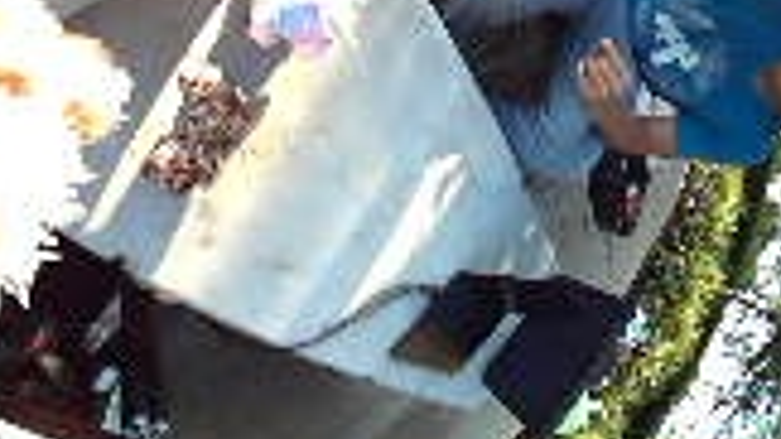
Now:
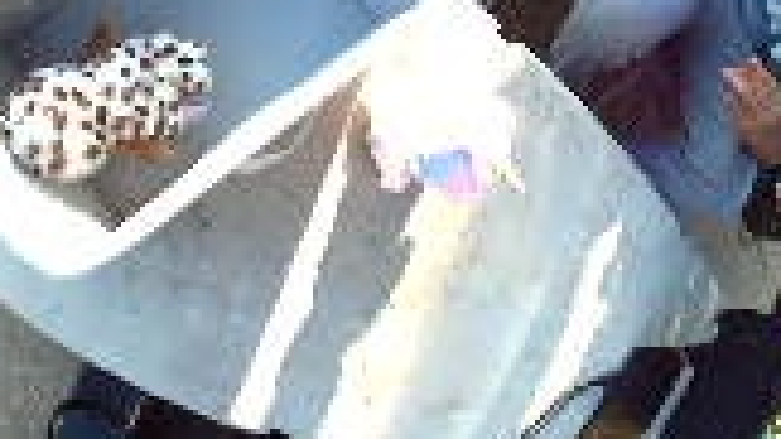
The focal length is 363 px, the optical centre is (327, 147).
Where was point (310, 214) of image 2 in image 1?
[188, 48]
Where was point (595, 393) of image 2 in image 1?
[419, 301]
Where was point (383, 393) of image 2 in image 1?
[219, 236]
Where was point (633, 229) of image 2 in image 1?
[474, 160]
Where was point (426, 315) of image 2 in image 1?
[268, 169]
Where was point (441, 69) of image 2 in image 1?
out of view
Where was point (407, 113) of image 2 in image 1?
out of view
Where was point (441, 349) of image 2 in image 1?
[278, 205]
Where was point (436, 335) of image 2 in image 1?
[276, 189]
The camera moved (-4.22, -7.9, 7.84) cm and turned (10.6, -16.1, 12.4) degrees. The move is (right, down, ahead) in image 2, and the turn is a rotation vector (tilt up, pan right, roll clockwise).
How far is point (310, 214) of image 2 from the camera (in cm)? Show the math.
Same point in image 1: (188, 48)
Lens distortion: too large to triangulate
Depth ~ 37.1 cm
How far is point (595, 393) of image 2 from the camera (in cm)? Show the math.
Same point in image 1: (419, 301)
Lens distortion: too large to triangulate
Depth ~ 49.3 cm
